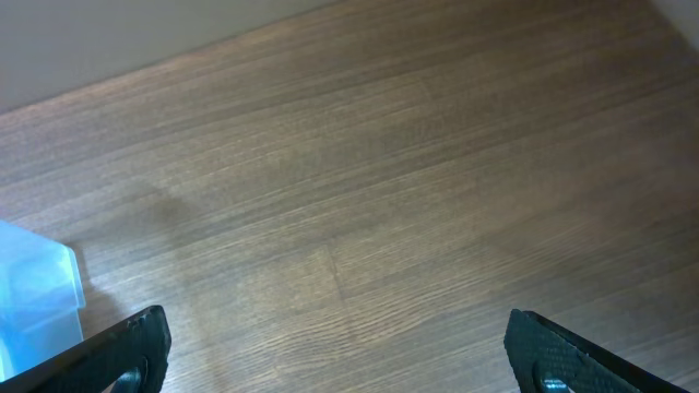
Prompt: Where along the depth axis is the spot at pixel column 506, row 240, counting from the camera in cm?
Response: 34.4 cm

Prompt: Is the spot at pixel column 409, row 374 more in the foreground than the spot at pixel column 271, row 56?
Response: yes

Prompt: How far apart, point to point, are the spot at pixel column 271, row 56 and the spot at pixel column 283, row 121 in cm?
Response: 9.5 cm

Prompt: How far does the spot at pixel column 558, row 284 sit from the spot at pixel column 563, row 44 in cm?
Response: 28.9 cm

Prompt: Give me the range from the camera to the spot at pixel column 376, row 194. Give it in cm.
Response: 36.5 cm

